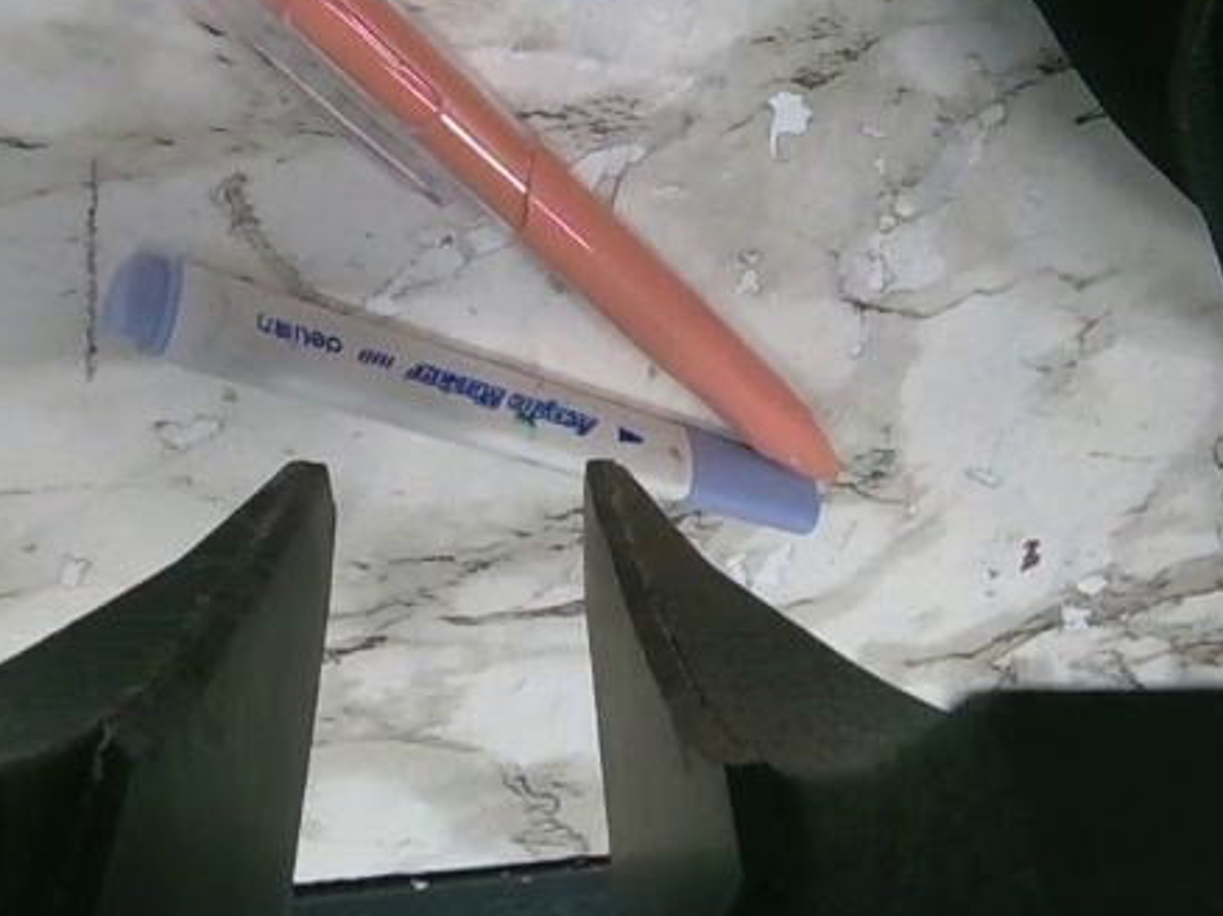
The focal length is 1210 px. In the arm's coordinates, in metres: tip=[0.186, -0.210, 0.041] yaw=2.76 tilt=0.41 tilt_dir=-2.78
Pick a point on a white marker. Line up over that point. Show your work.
White marker: at (434, 386)
Spot straight below the gripper: (411, 386)
Gap right in the image ≈ 0.004 m
Gap up in the image ≈ -0.001 m
Image right, in the arm's axes = (cos(yaw), sin(yaw)) = (cos(2.76), sin(2.76)) = (-0.928, 0.372)
Image up, in the arm's axes = (-sin(yaw), cos(yaw)) = (-0.372, -0.928)
Move = gap right * image right + gap up * image up = 0.004 * (-0.928, 0.372) + (-0.001) * (-0.372, -0.928) = (-0.003, 0.002) m
Goal = tip + move = (0.186, -0.210) + (-0.003, 0.002) = (0.183, -0.208) m
Distance to move = sqrt((-0.003)^2 + 0.002^2) = 0.004 m
Lined up to begin with (within 0.02 m)? 0.004 < 0.02, so yes
